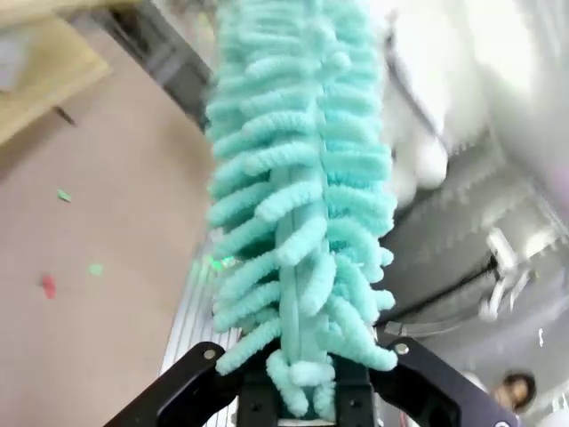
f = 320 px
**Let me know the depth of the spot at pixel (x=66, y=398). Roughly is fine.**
0.3 meters

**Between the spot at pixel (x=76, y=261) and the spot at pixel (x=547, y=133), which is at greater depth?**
the spot at pixel (x=547, y=133)

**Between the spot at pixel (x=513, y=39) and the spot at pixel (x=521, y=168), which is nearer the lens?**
the spot at pixel (x=513, y=39)

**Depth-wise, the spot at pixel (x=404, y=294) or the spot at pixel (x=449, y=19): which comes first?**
the spot at pixel (x=449, y=19)

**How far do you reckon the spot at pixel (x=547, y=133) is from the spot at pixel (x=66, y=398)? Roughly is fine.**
3.2 meters

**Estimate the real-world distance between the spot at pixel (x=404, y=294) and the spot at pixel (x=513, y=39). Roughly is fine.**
2.5 meters

